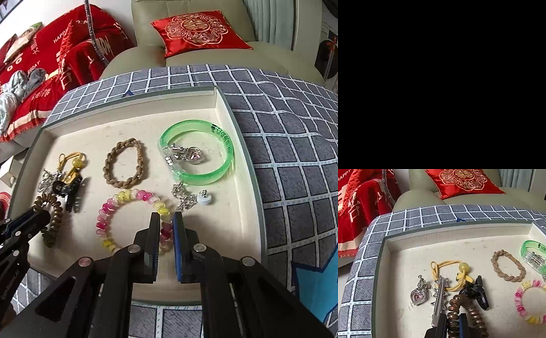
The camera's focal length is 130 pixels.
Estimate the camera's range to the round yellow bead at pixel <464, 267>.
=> 17.3 cm
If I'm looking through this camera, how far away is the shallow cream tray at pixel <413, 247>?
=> 22.4 cm
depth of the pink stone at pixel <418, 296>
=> 14.8 cm
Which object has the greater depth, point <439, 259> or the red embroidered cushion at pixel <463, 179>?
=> the red embroidered cushion at pixel <463, 179>
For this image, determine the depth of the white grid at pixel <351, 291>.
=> 16.4 cm
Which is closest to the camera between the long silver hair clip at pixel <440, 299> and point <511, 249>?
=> the long silver hair clip at pixel <440, 299>
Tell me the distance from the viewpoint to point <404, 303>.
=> 14.8 cm
